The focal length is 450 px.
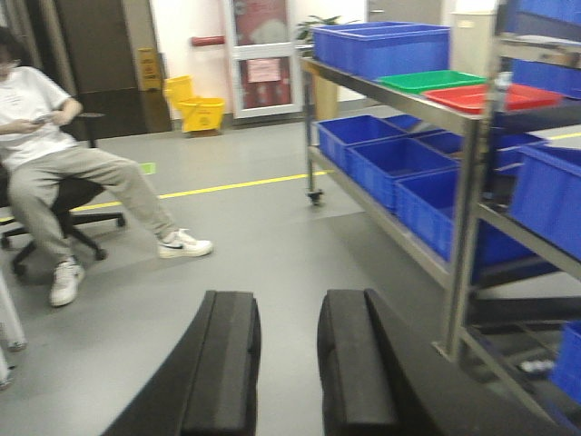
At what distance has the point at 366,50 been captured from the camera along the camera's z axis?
1.80 m

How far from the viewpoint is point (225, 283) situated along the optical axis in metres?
2.08

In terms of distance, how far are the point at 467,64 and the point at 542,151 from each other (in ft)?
2.83

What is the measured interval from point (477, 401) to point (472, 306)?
1.38m

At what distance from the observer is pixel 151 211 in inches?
89.05

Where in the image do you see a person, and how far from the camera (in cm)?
(54, 154), 223.0 cm

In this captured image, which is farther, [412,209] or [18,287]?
[18,287]

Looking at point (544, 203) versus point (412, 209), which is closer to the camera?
point (544, 203)

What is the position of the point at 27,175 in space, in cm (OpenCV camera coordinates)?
(-116.6, -13.1, 202.5)

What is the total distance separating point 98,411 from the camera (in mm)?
1464

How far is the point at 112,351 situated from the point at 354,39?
5.135ft

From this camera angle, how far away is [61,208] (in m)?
2.15

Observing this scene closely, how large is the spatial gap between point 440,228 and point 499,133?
1.399 ft

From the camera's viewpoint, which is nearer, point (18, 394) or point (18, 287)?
point (18, 394)

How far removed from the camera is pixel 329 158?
7.951ft

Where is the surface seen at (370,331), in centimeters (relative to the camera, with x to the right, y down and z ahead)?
(2.0, 3.0, 10.7)

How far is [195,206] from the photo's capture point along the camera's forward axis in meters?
2.89

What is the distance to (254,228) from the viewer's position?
256.6 cm
